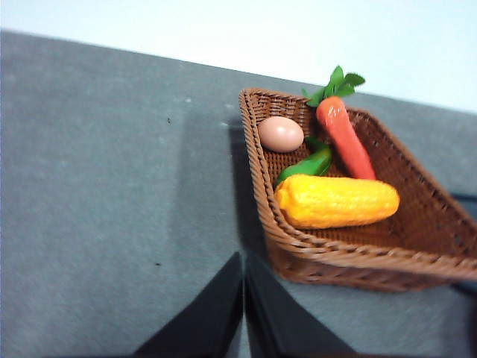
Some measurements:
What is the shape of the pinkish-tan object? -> The pinkish-tan object has a rounded, oval shape.
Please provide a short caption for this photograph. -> Several colorful food items rest in a container on a dark gray surface.
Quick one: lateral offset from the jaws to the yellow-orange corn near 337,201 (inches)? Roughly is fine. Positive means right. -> +3
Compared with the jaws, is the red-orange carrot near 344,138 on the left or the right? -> right
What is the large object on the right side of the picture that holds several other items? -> A brown wicker basket
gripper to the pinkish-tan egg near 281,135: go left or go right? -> right
